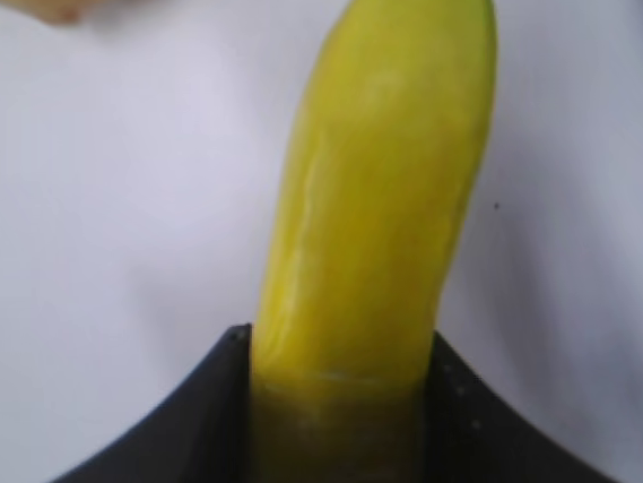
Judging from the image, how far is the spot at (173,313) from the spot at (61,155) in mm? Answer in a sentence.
The distance from the spot at (173,313) to the spot at (61,155) is 54 millimeters.
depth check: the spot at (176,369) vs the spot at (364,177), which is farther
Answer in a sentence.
Depth comparison of the spot at (176,369) and the spot at (364,177): the farther is the spot at (176,369).
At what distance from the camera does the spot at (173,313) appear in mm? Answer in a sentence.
In this image, the depth of the spot at (173,313) is roughly 163 millimeters.
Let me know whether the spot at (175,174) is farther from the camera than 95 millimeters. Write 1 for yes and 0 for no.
1
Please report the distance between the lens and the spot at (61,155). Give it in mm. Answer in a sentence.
The camera sees the spot at (61,155) at a depth of 151 millimeters.
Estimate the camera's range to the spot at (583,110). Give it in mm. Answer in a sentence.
Measured from the camera, the spot at (583,110) is 138 millimeters away.
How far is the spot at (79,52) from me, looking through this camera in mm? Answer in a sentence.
The range from the camera to the spot at (79,52) is 142 millimeters.
